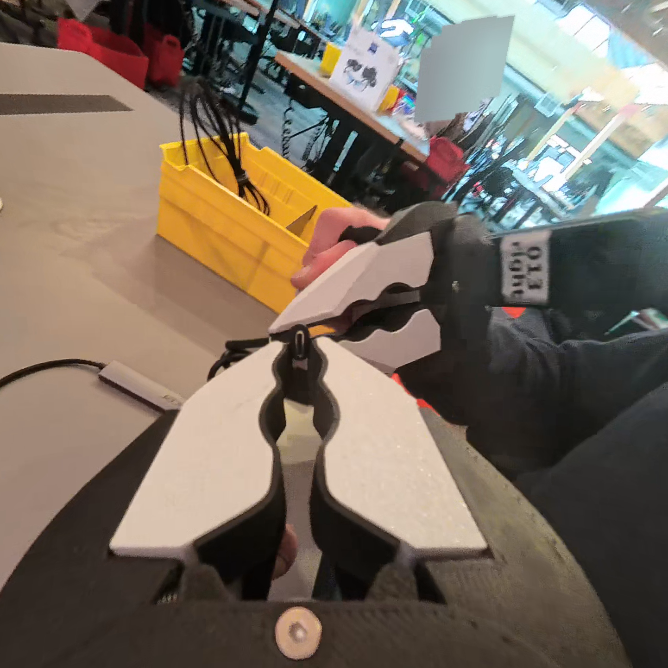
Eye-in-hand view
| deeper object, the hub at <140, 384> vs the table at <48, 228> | table |
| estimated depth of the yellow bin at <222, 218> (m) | 0.422 |
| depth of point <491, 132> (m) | 2.814 |
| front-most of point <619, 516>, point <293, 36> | point <619, 516> |
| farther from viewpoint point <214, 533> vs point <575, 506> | point <575, 506> |
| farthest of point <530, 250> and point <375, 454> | point <530, 250> |
